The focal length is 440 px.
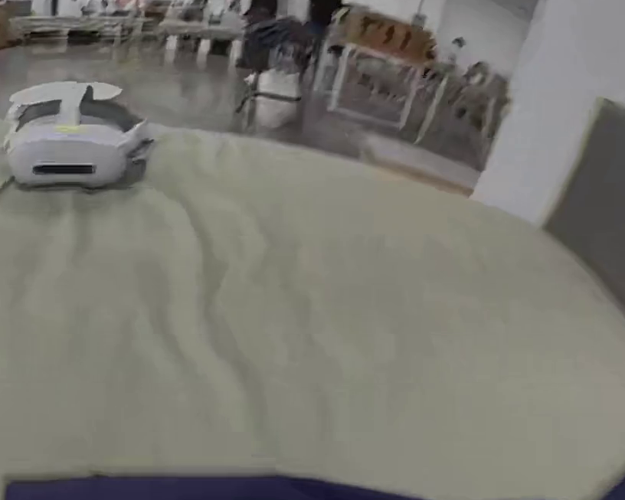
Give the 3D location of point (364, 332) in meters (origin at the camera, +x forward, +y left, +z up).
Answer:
(0.400, -0.049, -0.075)

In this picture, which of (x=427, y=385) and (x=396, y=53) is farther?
(x=396, y=53)

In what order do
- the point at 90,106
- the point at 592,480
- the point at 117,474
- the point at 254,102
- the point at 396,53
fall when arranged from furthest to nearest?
the point at 396,53 > the point at 254,102 > the point at 90,106 > the point at 592,480 > the point at 117,474

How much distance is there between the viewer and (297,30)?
2.68 m

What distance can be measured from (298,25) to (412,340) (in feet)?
9.07

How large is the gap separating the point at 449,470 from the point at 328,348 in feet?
0.47

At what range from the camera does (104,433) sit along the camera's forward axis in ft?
0.75

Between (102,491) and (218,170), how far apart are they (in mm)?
538

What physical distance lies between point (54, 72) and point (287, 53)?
254.0 cm

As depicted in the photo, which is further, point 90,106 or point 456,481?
point 90,106

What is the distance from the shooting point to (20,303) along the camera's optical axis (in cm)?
30.4

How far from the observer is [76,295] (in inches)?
13.03

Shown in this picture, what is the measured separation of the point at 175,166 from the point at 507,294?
0.51 m

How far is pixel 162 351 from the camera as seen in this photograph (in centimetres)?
30.4

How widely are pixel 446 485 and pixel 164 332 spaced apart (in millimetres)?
245

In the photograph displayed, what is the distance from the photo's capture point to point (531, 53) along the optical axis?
1.33m

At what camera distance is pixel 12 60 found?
421.2cm

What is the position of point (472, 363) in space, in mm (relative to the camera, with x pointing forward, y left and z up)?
(417, -165, -104)

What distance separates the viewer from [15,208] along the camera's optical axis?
431mm

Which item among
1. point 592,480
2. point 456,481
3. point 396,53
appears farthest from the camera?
point 396,53

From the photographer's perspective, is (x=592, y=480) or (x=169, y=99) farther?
(x=169, y=99)

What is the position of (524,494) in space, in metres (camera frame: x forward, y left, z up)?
(0.290, -0.181, -0.178)

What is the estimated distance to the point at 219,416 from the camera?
0.27 meters
